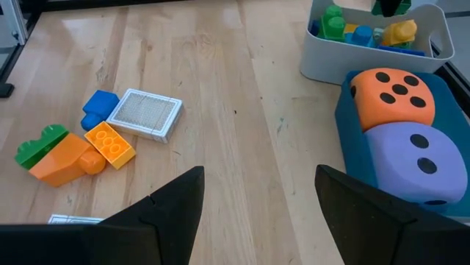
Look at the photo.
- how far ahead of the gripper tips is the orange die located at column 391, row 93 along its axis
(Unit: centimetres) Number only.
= 17.1
